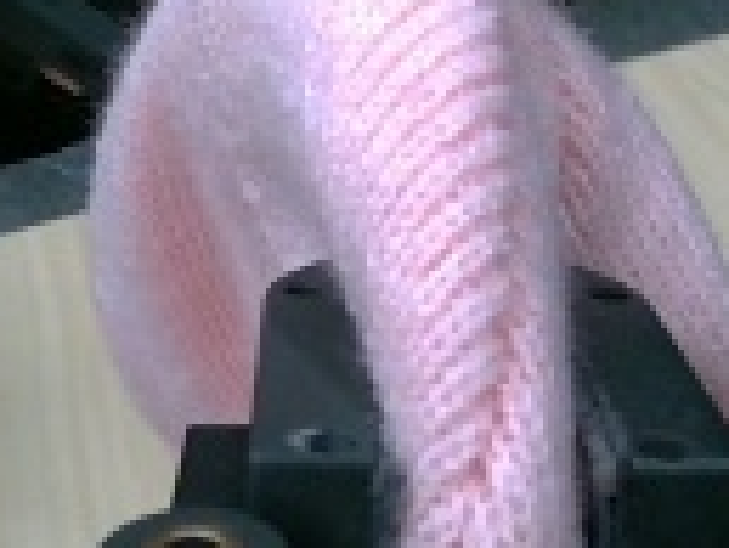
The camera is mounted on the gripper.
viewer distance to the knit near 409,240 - 3.3 inches
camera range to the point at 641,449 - 3.2 inches
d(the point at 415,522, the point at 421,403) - 0.3 inches
